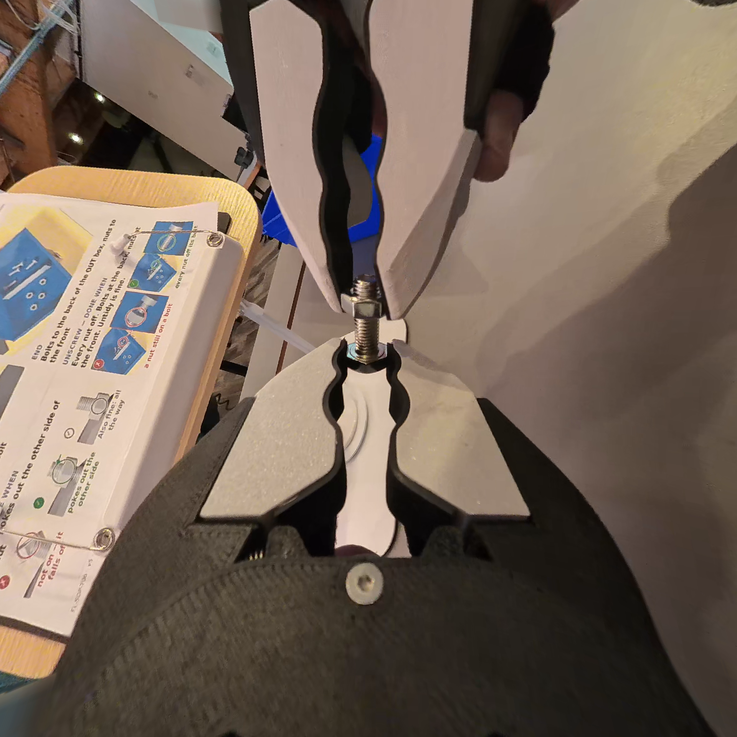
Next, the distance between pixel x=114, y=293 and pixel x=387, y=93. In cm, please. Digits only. 24.4
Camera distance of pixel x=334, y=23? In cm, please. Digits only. 9.8
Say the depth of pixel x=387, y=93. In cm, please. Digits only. 8.2
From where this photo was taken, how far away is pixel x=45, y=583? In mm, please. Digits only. 175
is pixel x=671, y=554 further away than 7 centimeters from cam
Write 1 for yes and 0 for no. 1
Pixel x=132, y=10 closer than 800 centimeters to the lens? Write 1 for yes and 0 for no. 1
